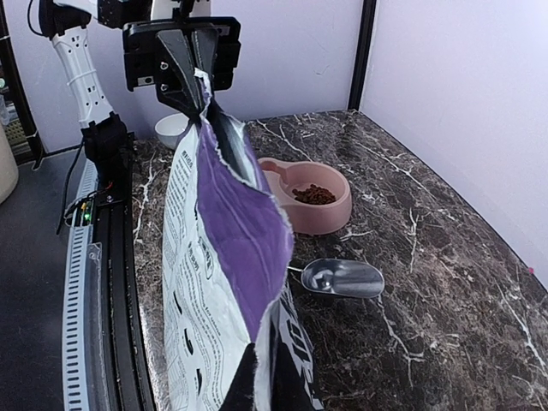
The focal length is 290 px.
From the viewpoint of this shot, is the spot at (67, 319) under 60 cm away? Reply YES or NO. YES
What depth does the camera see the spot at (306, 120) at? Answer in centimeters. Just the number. 83.0
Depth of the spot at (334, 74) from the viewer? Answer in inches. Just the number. 34.2
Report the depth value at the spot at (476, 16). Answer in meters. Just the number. 0.437
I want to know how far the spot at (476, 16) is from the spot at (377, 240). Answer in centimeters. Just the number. 55.2
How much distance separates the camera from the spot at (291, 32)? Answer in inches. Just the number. 29.0
